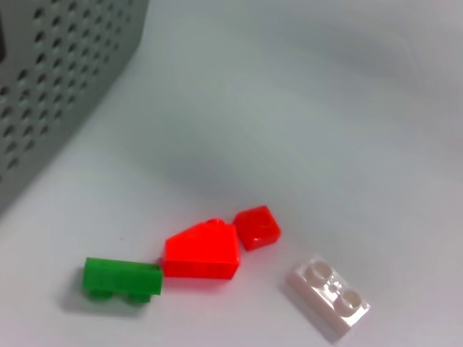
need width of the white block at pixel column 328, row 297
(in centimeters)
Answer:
~1.8 centimeters
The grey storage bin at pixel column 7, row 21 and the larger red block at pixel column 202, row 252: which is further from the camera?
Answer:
The larger red block
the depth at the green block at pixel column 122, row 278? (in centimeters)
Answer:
~22.6 centimeters
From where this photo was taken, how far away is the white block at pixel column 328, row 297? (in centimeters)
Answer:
~23.8 centimeters
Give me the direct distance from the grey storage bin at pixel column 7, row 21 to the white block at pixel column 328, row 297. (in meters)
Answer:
~0.168 meters
